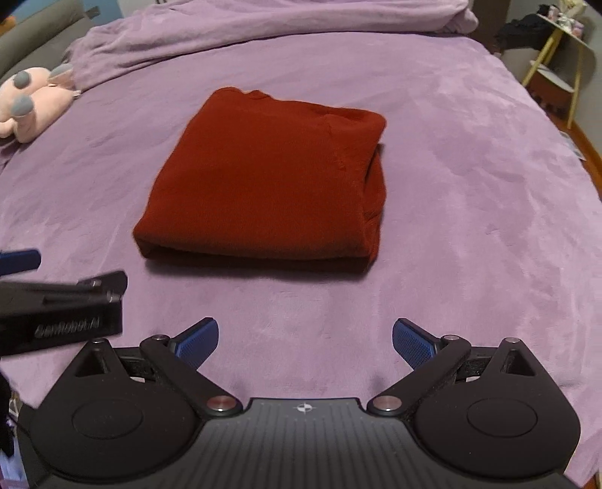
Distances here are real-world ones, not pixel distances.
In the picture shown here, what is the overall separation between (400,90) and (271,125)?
25.8 centimetres

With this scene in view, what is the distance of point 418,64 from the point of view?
17.44 inches

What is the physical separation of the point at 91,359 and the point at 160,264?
0.202 metres

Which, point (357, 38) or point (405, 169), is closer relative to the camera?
point (405, 169)

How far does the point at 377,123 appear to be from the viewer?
28.3 cm

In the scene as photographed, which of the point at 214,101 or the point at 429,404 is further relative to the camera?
the point at 214,101

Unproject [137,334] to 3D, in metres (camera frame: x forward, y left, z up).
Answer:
(0.219, 0.154, -0.072)

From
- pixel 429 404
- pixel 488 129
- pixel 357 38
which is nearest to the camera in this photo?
pixel 429 404

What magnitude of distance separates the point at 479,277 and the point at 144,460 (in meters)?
0.263

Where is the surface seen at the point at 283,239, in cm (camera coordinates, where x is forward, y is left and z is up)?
(21.6, 1.7, 1.3)

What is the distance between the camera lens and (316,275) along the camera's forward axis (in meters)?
0.239

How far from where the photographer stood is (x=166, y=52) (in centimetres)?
58.0

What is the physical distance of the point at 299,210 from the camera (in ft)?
0.724

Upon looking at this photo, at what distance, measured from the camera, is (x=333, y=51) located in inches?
19.32

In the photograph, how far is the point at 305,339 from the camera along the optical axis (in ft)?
0.696

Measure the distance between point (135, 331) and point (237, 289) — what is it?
10.9 cm

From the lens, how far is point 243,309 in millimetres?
228

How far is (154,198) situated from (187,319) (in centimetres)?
11.8

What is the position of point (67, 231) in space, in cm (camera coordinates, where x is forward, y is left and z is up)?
(29.6, 34.2, 3.6)

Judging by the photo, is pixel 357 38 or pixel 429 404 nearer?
pixel 429 404

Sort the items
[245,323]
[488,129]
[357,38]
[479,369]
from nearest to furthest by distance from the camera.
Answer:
[479,369]
[245,323]
[488,129]
[357,38]

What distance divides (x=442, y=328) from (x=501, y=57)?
2.498 meters

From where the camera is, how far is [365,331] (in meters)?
0.211
